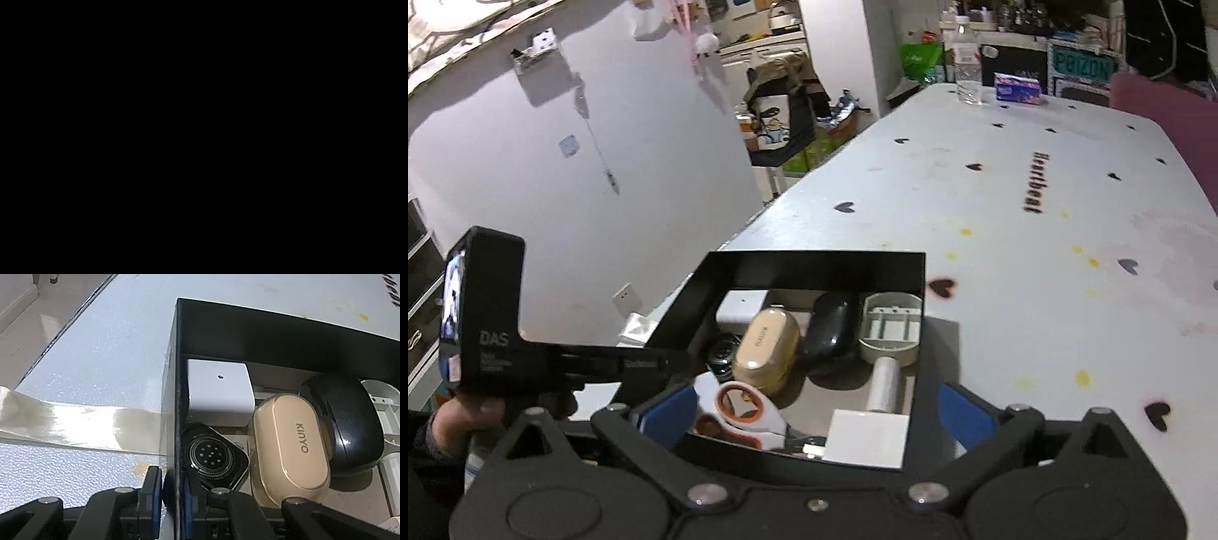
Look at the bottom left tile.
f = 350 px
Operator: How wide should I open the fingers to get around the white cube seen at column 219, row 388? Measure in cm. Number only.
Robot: 4.3
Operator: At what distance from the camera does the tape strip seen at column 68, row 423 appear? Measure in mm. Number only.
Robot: 210
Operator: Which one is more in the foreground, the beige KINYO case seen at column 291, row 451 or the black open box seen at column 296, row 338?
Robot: beige KINYO case
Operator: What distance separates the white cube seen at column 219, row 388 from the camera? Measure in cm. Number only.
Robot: 21.3
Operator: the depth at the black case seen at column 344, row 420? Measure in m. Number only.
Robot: 0.204
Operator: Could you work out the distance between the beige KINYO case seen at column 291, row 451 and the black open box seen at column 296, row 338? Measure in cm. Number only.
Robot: 8.3
